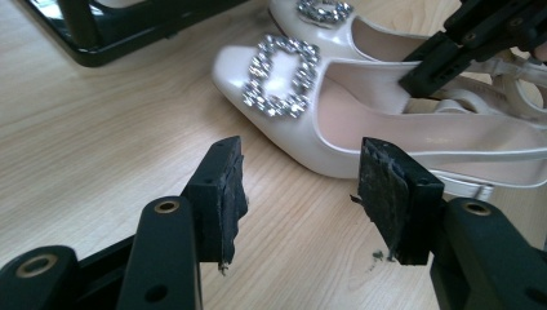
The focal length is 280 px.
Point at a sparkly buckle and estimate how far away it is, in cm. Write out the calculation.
Position in the image: (274, 106)
Opposite edges: (251, 67), (312, 87)
Size in pixels = √((312 - 251)² + (87 - 67)²) = 64 px
Actual size ≈ 4.3 cm
Distance from the camera = focal length · actual size / size in pixels = 280 · 4.3 / 64 = 18.8 cm
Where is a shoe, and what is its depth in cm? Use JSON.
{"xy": [329, 105], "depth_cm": 21.3}
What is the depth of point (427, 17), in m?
0.372
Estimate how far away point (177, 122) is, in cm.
19.4
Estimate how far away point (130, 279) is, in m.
0.051
